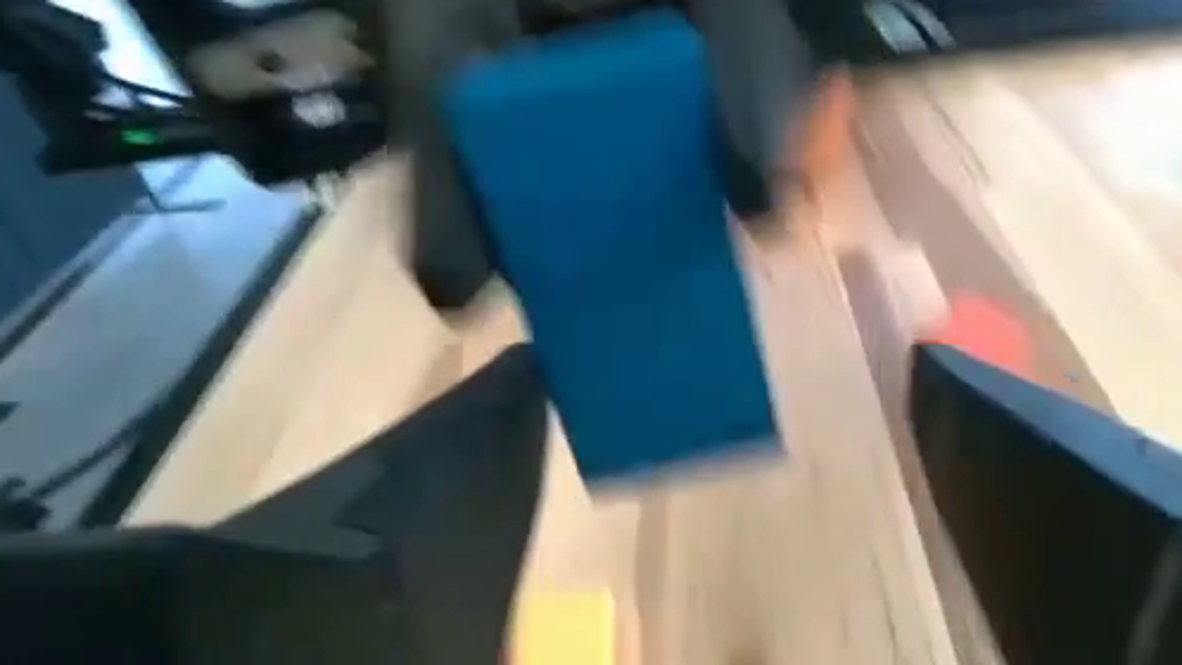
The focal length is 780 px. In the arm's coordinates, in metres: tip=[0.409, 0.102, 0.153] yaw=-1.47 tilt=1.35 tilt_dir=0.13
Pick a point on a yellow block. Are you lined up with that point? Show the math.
Yellow block: at (566, 618)
Where the gripper would land if lowered straight down: (741, 372)
Offset right in the image: about -0.067 m
Offset up in the image: about 0.063 m (measured in the arm's xy plane; from this camera angle, the point appears below the landing spot)
Image right, in the arm's axes = (cos(yaw), sin(yaw)) = (cos(-1.47), sin(-1.47)) = (0.101, -0.995)
Image up, in the arm's axes = (-sin(yaw), cos(yaw)) = (0.995, 0.101)
Move = offset right * image right + offset up * image up = -0.067 * (0.101, -0.995) + 0.063 * (0.995, 0.101) = (0.056, 0.073) m
Goal = tip + move = (0.409, 0.102) + (0.056, 0.073) = (0.465, 0.175) m
Distance to move = sqrt(0.056^2 + 0.073^2) = 0.092 m
Lined up (within 0.02 m)? 0.092 >= 0.02, so no
